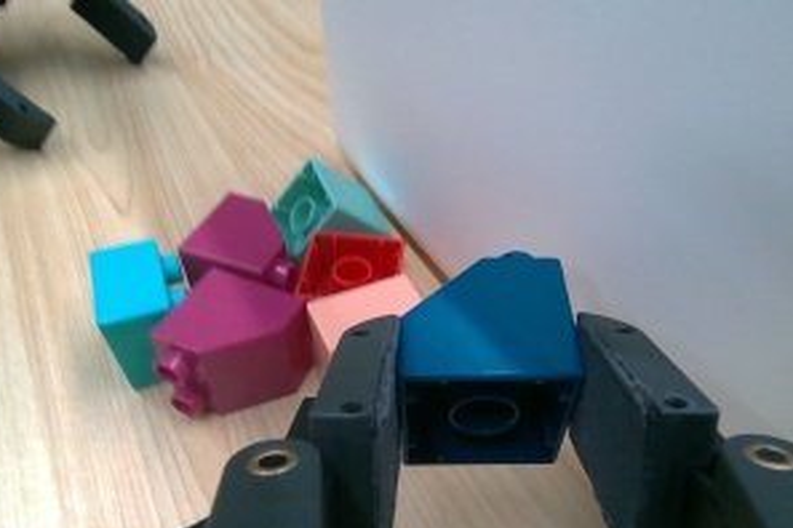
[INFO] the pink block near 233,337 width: 4cm
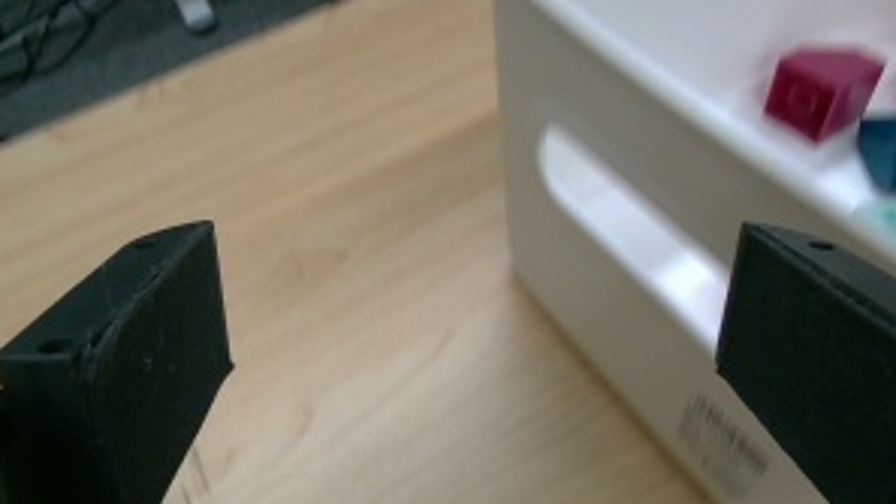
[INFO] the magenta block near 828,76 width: 4cm
